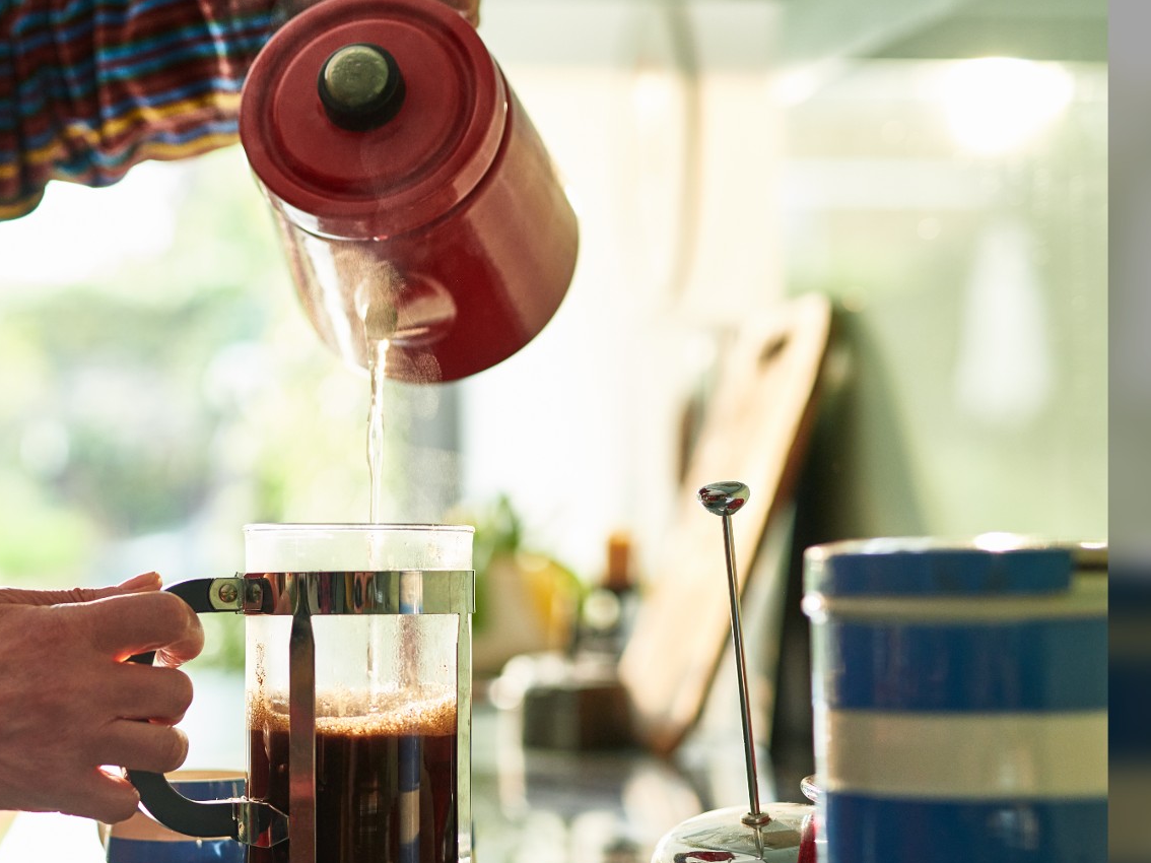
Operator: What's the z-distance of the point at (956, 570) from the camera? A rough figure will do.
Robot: approx. 27 inches
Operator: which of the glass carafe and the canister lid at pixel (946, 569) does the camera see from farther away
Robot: the glass carafe
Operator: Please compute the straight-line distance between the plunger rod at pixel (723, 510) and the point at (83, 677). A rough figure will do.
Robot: approx. 11 inches
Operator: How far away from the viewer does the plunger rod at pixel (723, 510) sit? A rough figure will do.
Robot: approx. 35 inches
